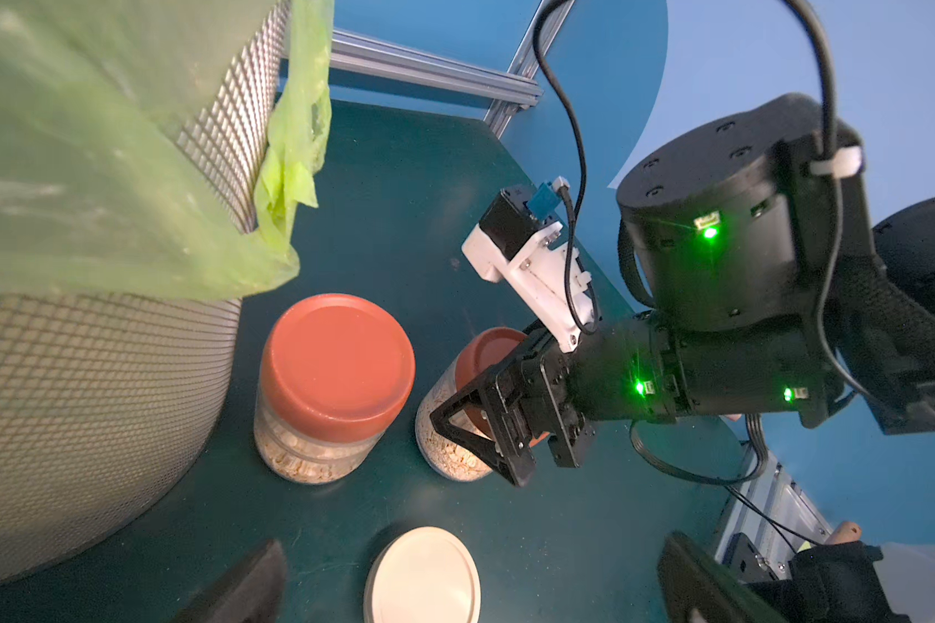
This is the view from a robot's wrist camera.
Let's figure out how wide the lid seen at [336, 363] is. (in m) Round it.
0.08m

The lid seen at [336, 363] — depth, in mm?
197mm

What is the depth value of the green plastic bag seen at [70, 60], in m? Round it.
0.05m

